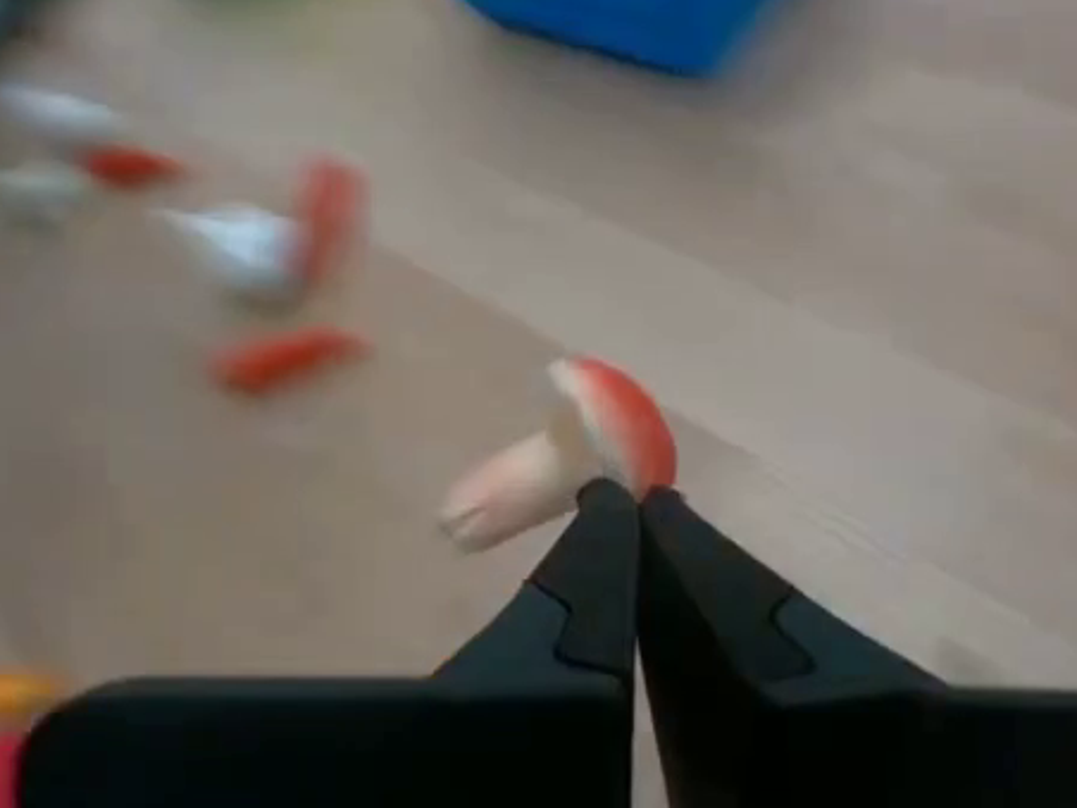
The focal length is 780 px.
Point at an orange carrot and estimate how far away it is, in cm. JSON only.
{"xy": [275, 358], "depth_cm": 28.3}
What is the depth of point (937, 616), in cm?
18.3
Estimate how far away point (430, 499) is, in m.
0.246
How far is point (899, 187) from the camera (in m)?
0.237
